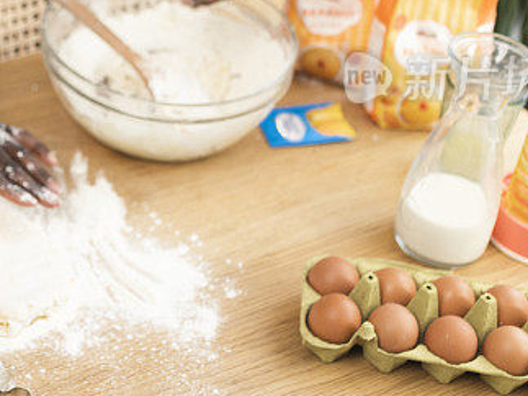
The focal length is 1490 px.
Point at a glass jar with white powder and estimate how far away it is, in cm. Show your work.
Pixel: (463, 154)
Opposite edges: (430, 264), (501, 35)
Span in pixels = √((501 − 430)² + (264 − 35)²) = 240 px
Real span ≈ 21.2 cm
Depth = focal length × real span / span in pixels = 1490 × 21.2 / 240 = 131.6 cm
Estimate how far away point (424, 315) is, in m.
1.226
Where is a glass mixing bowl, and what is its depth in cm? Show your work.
Pixel: (170, 118)
Opposite edges: (49, 76), (291, 76)
Span in pixels = 291 − 49 = 242 px
Real span ≈ 22.9 cm
Depth = focal length × real span / span in pixels = 1490 × 22.9 / 242 = 141.0 cm
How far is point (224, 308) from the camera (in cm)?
128.5
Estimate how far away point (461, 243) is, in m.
1.311
